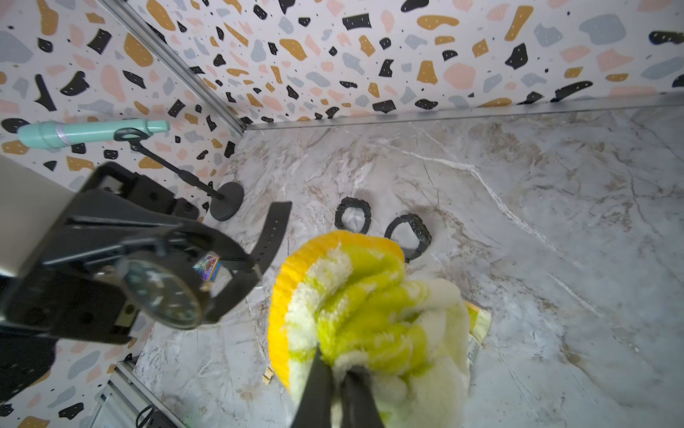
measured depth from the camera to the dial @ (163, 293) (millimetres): 103
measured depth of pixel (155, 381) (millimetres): 559
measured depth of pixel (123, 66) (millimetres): 580
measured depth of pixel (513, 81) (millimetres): 455
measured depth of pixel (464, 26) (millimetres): 405
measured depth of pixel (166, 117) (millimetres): 674
